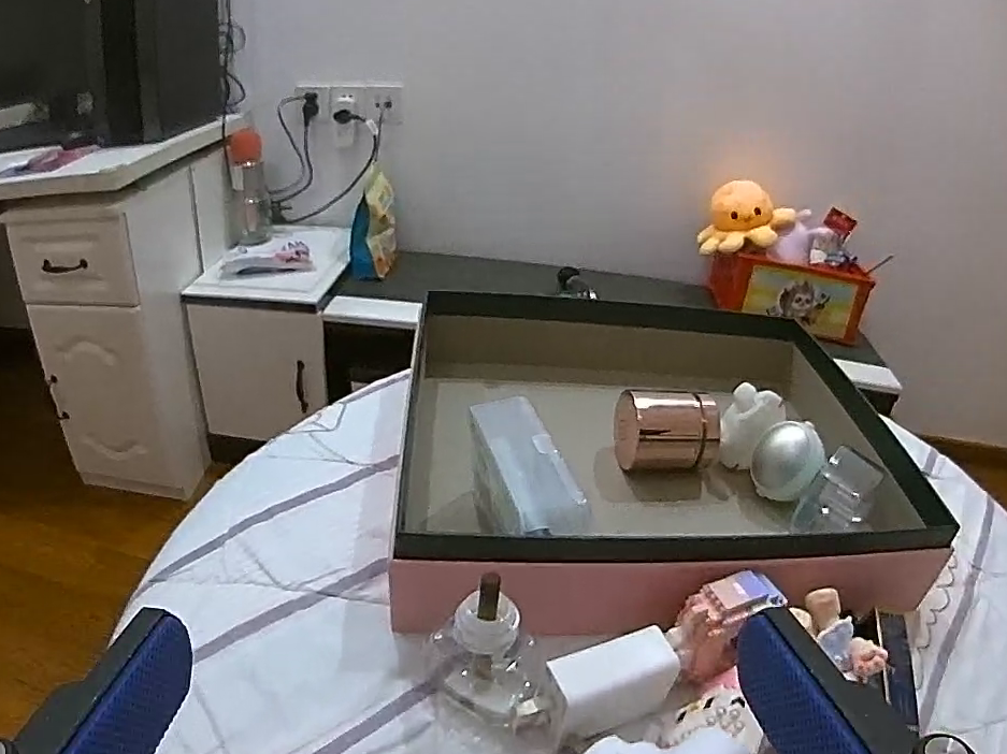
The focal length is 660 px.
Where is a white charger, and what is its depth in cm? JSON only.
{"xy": [615, 678], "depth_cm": 22.7}
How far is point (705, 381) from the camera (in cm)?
46.6
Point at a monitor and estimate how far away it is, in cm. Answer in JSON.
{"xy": [30, 42], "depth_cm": 113.9}
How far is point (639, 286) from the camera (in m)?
1.415
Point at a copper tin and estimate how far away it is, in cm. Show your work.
Pixel: (665, 431)
Opposite edges: (666, 392), (666, 472)
Size in the image = 472 - 392 = 80 px
Actual size ≈ 4.5 cm
Distance from the camera = focal length · actual size / size in the image = 660 · 4.5 / 80 = 37.1 cm
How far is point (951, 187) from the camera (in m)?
1.202
